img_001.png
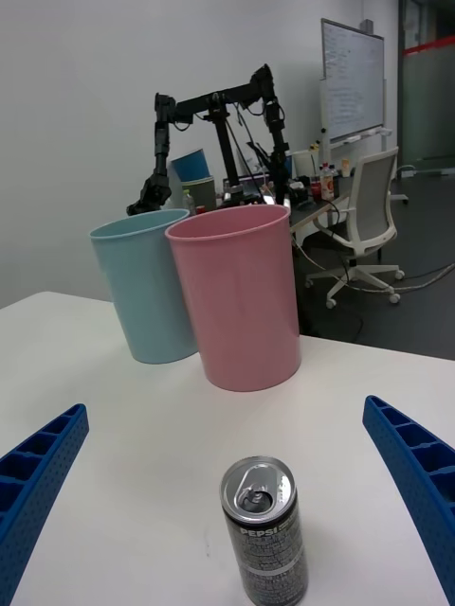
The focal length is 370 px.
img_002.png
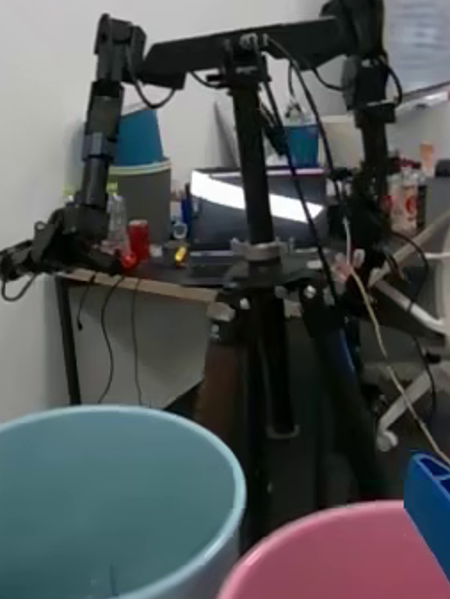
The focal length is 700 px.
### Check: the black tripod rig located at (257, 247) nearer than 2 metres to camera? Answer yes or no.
yes

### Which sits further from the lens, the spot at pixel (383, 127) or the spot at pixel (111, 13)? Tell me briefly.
the spot at pixel (111, 13)

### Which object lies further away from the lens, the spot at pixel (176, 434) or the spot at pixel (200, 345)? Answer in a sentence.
I think the spot at pixel (200, 345).

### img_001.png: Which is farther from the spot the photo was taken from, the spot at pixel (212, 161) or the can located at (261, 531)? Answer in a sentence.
The spot at pixel (212, 161) sits farther back.

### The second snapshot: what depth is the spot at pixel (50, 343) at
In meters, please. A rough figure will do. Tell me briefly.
Looks like 2.0 metres.

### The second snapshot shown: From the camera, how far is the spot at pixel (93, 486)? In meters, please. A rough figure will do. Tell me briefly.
Estimated at 0.4 metres.

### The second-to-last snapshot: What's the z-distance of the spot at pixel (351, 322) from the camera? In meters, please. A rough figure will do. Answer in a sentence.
It's 2.3 metres away.

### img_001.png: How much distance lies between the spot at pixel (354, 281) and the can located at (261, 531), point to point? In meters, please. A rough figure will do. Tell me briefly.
About 2.7 metres apart.

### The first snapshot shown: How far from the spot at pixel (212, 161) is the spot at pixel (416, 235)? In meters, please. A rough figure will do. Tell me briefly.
Approximately 2.2 metres.

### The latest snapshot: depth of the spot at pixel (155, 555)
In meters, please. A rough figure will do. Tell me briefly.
0.4 metres.

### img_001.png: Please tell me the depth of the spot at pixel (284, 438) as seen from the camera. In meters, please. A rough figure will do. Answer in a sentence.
The spot at pixel (284, 438) sits about 0.4 metres away.

